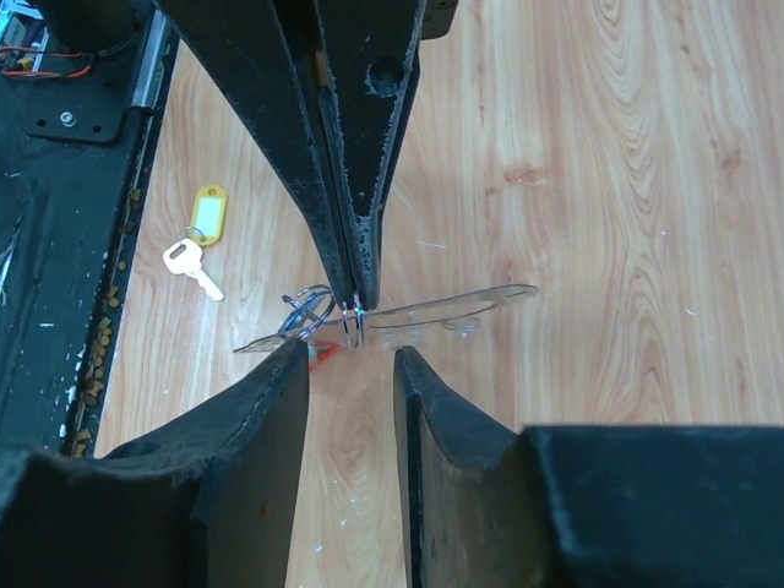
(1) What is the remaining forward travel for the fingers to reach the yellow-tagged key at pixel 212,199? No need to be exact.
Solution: roughly 22 centimeters
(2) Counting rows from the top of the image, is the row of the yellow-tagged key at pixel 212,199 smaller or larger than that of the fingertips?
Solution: smaller
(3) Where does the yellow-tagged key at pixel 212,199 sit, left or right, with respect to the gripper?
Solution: left
